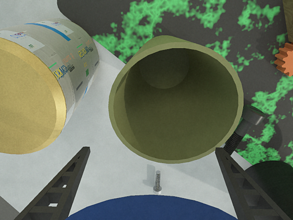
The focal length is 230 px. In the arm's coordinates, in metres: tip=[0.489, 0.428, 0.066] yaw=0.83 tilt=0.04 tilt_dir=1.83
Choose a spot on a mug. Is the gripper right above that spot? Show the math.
Mug: pixel (274, 183)
Going straight down, the gripper lands at: (150, 95)
Error right in the picture ~ 0.137 m
Error up in the picture ~ -0.101 m
Picture right, in the arm's axes = (cos(yaw), sin(yaw)) = (cos(0.83), sin(0.83)) = (0.675, 0.738)
Picture up, in the arm's axes = (-sin(yaw), cos(yaw)) = (-0.738, 0.675)
Move = error right * picture right + error up * picture up = 0.137 * (0.675, 0.738) + (-0.101) * (-0.738, 0.675) = (0.167, 0.033) m
New position = tip + move = (0.489, 0.428) + (0.167, 0.033) = (0.656, 0.461) m
Distance to move = sqrt(0.167**2 + 0.033**2) = 0.170 m
Lined up (within 0.02 m)? 0.170 >= 0.02, so no
